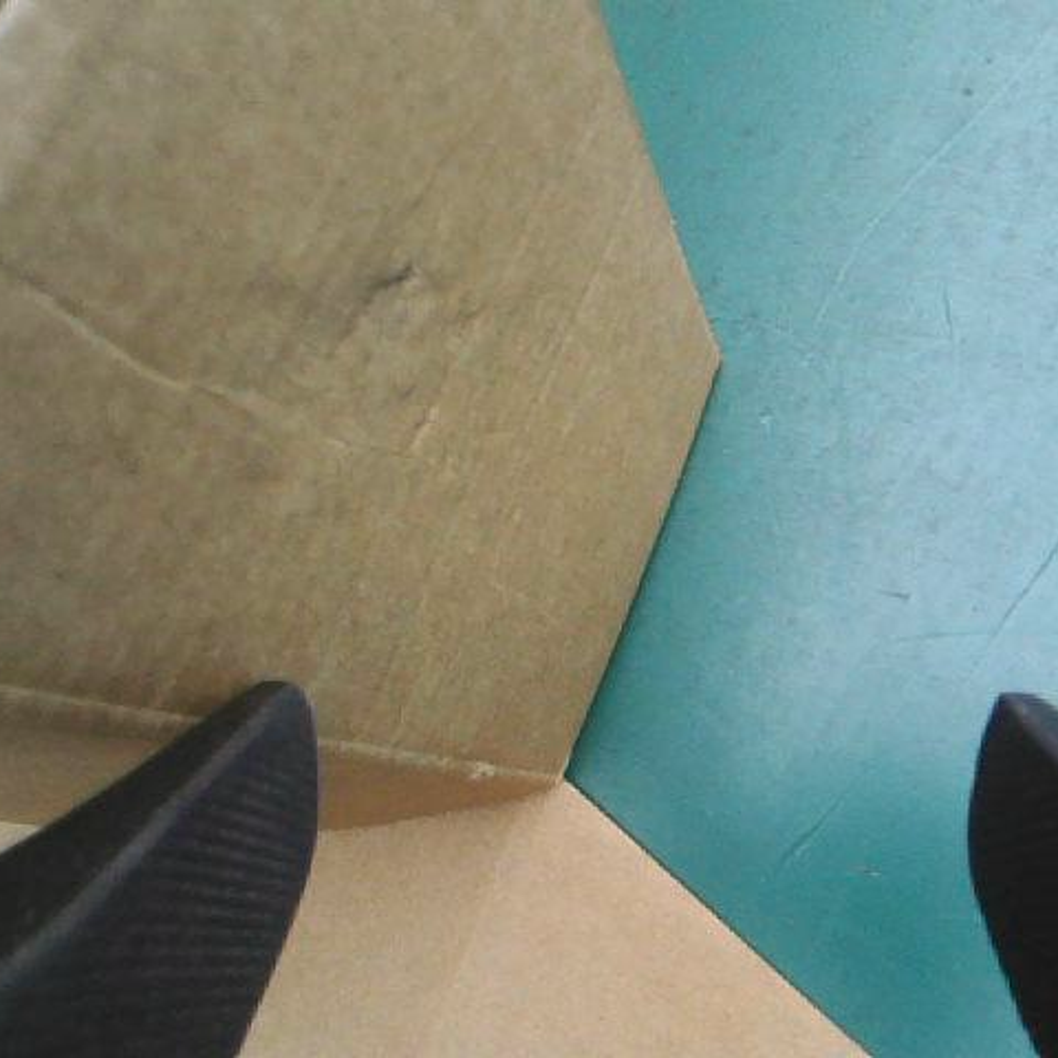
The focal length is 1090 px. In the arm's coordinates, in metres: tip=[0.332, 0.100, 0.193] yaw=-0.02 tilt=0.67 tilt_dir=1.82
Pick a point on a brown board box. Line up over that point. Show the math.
Brown board box: at (322, 362)
Spot straight below the gripper: (746, 777)
Gap right in the picture ≈ -0.031 m
Gap up in the picture ≈ 0.040 m
Picture right, in the arm's axes = (cos(yaw), sin(yaw)) = (cos(-0.02), sin(-0.02)) = (1.000, -0.020)
Picture up, in the arm's axes = (-sin(yaw), cos(yaw)) = (0.020, 1.000)
Move = gap right × picture right + gap up × picture up = -0.031 × (1.000, -0.020) + 0.040 × (0.020, 1.000) = (-0.030, 0.041) m
New position = tip + move = (0.332, 0.100) + (-0.030, 0.041) = (0.302, 0.141) m
Length of the move = √((-0.030)² + 0.041²) = 0.051 m
Lined up already (within 0.02 m)? 0.051 ≥ 0.02, so no
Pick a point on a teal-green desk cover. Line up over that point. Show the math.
Teal-green desk cover: at (1015, 243)
Spot straight below the gripper: (746, 777)
Gap right in the picture ≈ 0.063 m
Gap up in the picture ≈ 0.118 m
Picture right, in the arm's axes = (cos(yaw), sin(yaw)) = (cos(-0.02), sin(-0.02)) = (1.000, -0.020)
Picture up, in the arm's axes = (-sin(yaw), cos(yaw)) = (0.020, 1.000)
Move = gap right × picture right + gap up × picture up = 0.063 × (1.000, -0.020) + 0.118 × (0.020, 1.000) = (0.065, 0.117) m
New position = tip + move = (0.332, 0.100) + (0.065, 0.117) = (0.397, 0.217) m
Length of the move = √(0.065² + 0.117²) = 0.134 m
Lined up already (within 0.02 m)? 0.134 ≥ 0.02, so no
